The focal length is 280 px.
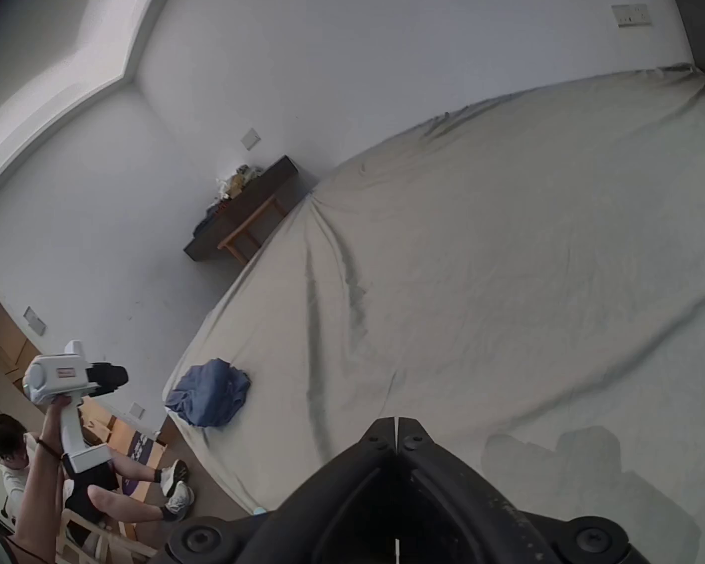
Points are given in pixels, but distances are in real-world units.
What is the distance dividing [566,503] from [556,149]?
1.997 feet

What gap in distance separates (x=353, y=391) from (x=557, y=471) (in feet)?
0.810

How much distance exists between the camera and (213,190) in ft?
7.353

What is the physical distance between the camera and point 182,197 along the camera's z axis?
81.63 inches

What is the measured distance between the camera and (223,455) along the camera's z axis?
1.330 feet

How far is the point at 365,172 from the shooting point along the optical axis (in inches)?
43.32

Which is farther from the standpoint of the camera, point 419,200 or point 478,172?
point 419,200

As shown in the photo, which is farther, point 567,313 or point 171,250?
point 171,250

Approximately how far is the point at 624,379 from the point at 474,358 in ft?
0.496

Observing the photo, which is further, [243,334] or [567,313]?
[243,334]

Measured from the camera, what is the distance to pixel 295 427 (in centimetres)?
35.3

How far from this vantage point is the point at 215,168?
2.083 m

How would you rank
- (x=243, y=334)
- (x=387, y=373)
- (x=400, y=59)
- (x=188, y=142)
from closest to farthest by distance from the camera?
(x=387, y=373) < (x=243, y=334) < (x=400, y=59) < (x=188, y=142)

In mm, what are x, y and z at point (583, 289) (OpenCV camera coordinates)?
(240, 5, 229)

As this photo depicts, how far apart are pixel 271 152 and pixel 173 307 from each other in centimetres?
136.4

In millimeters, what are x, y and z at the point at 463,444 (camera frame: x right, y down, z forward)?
(94, 144, 210)

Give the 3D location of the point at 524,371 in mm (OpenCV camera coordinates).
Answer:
(158, 83, 220)

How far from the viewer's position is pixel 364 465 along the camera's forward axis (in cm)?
7.1

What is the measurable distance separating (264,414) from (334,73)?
4.917 feet

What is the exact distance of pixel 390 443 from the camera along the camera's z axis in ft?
0.271

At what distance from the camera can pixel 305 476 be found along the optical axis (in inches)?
11.21

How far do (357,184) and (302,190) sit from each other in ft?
3.218

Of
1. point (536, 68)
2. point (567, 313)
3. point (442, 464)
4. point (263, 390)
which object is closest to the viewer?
point (442, 464)
